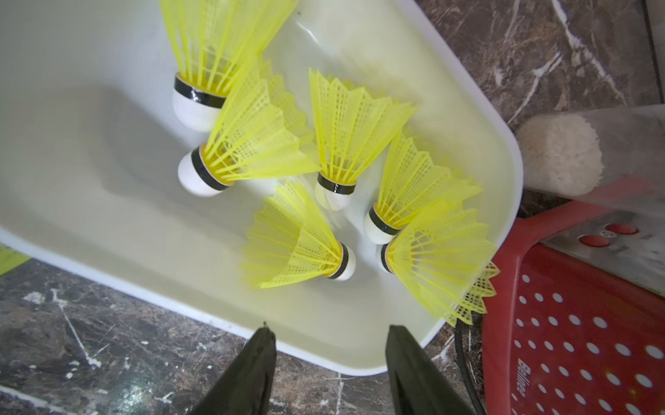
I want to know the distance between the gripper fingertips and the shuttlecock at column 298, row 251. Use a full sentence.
Measured from the fingertips, the shuttlecock at column 298, row 251 is 55mm away.
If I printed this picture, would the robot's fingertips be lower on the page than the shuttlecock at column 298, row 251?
Yes.
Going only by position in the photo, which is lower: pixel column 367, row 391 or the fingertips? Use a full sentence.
In the photo, pixel column 367, row 391 appears lower than the fingertips.
